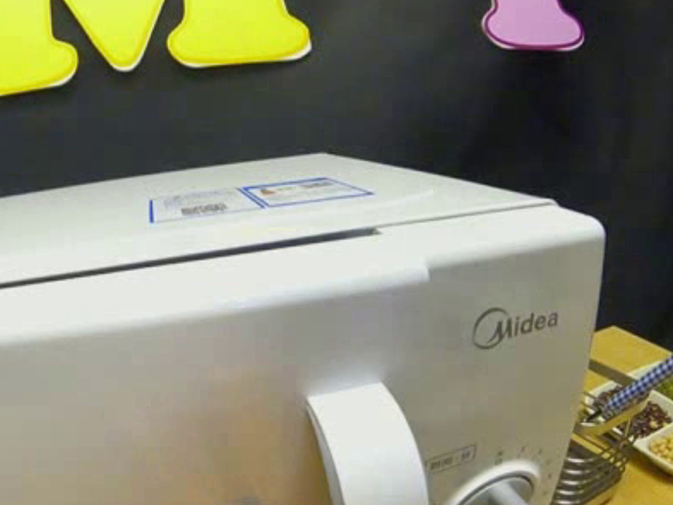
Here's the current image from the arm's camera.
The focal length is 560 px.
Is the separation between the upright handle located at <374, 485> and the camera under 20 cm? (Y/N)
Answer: Y
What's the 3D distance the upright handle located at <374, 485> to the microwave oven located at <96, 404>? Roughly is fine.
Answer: Close to 0.07 m.
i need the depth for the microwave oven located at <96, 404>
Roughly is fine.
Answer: 0.11 m or so.
